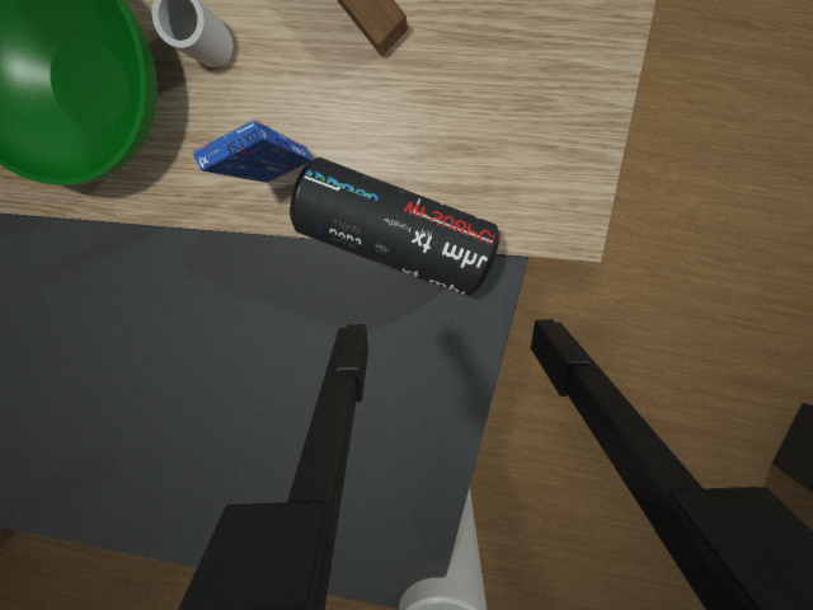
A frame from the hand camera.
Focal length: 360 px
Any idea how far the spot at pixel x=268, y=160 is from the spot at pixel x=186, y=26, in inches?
5 inches

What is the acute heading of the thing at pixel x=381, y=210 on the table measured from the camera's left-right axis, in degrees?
20 degrees

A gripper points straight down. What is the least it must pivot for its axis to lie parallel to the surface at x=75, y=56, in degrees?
90 degrees

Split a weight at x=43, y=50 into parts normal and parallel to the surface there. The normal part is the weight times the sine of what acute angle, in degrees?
67 degrees

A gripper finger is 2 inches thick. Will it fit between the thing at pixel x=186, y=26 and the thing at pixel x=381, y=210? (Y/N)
Y

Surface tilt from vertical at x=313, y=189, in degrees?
77 degrees

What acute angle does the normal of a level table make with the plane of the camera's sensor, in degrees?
75 degrees

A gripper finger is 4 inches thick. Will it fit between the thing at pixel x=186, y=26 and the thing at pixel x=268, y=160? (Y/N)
N

